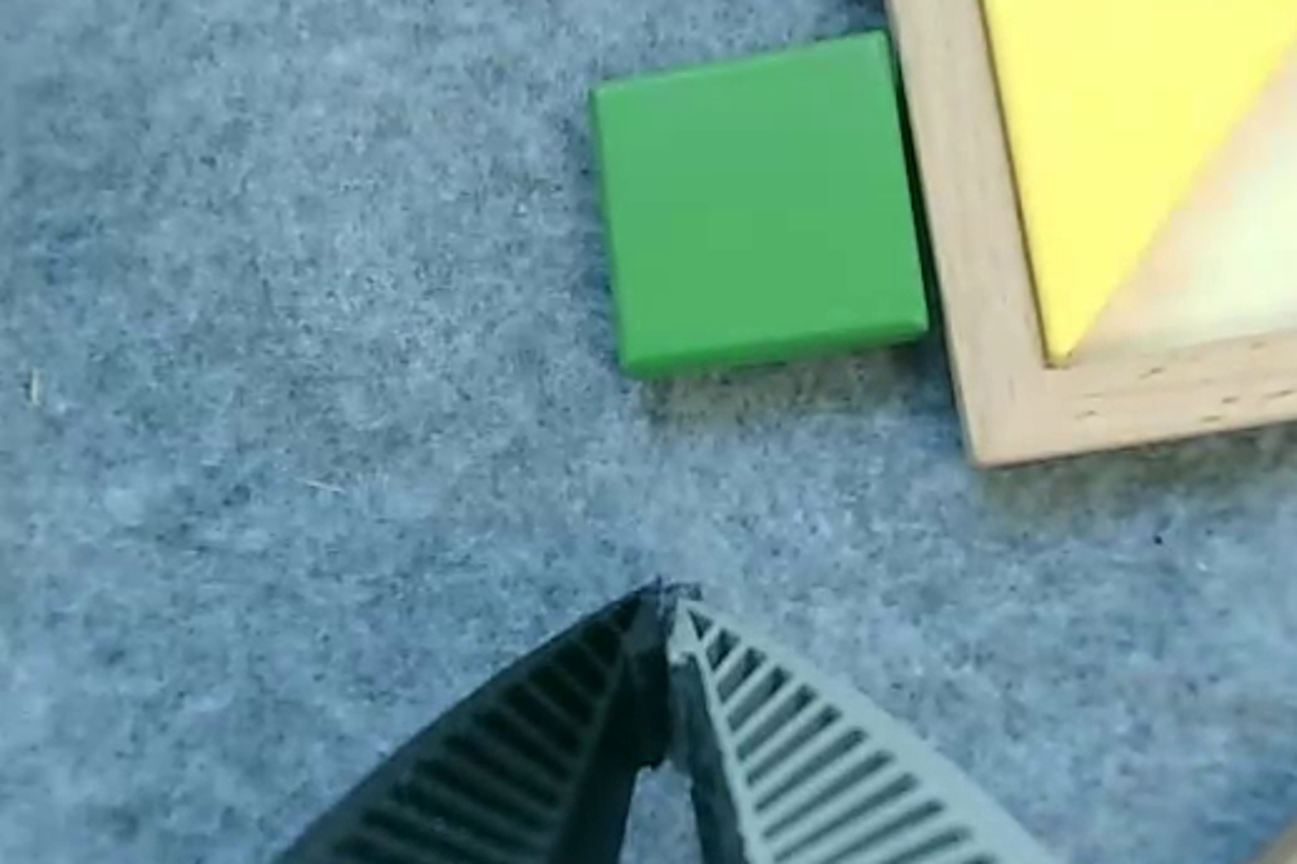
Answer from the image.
### Camera distance of the square wooden tray at [975, 276]?
[A] 2.5 cm [B] 12.1 cm [C] 5.5 cm
B

### How far off is the green square at [762, 199] from whoever took this picture?
[A] 36.6 cm [B] 25.5 cm [C] 17.7 cm [D] 12.3 cm
D

### The green square at [762, 199] less wide than 2 cm?
[A] No [B] Yes
A

